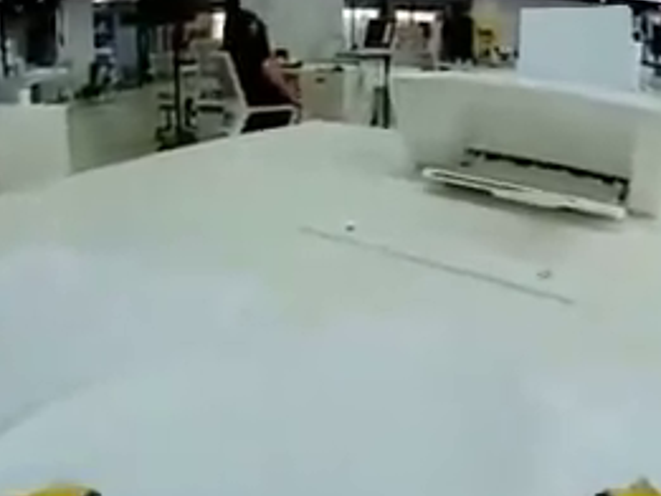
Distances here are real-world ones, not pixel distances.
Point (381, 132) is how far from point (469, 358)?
0.836 m

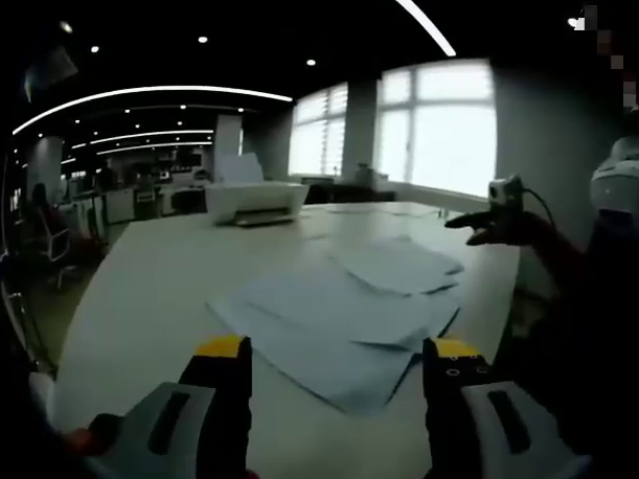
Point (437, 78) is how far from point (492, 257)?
2.716 m

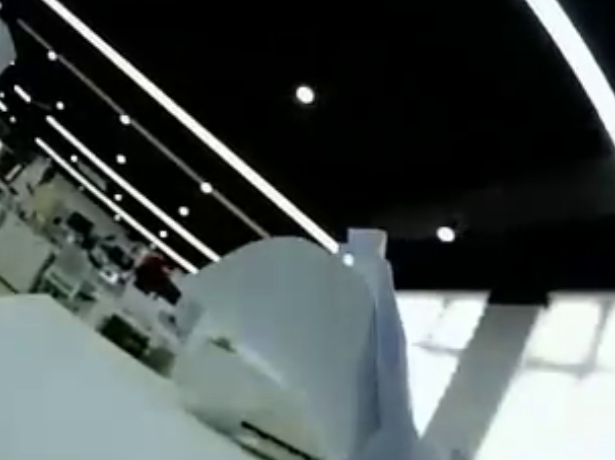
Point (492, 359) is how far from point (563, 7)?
2.943 m

